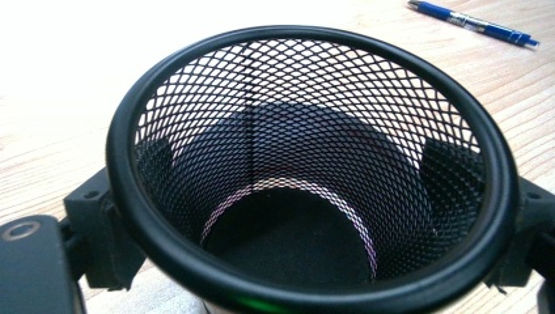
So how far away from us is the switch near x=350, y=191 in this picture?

There isn't a switch in this view.

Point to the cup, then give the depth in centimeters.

x=308, y=131, 12.9 cm

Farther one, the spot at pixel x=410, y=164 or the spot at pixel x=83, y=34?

the spot at pixel x=83, y=34

